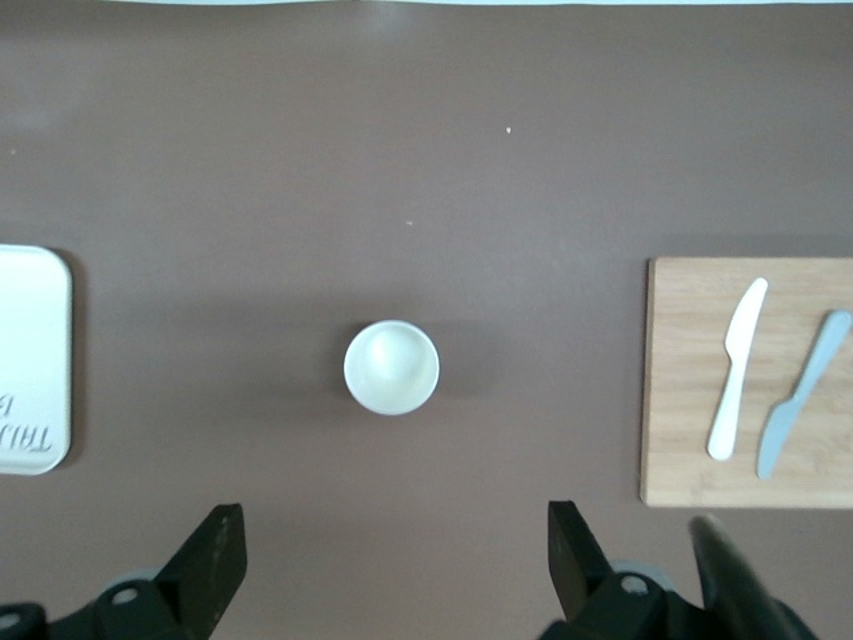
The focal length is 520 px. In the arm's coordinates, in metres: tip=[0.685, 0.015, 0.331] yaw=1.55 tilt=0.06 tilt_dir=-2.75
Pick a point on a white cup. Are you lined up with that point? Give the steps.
White cup: pixel (392, 359)
Where the gripper would land: (422, 373)
Gap right in the picture ≈ -0.027 m
Gap up in the picture ≈ 0.010 m
Picture right, in the arm's axes = (cos(yaw), sin(yaw)) = (cos(1.55), sin(1.55)) = (0.021, 1.000)
Picture up, in the arm's axes = (-sin(yaw), cos(yaw)) = (-1.000, 0.021)
Move = gap right × picture right + gap up × picture up = -0.027 × (0.021, 1.000) + 0.010 × (-1.000, 0.021) = (-0.011, -0.027) m
New position = tip + move = (0.685, 0.015) + (-0.011, -0.027) = (0.674, -0.012) m
Length of the move = √((-0.011)² + (-0.027)²) = 0.029 m
Lined up (within 0.02 m)? 0.029 ≥ 0.02, so no
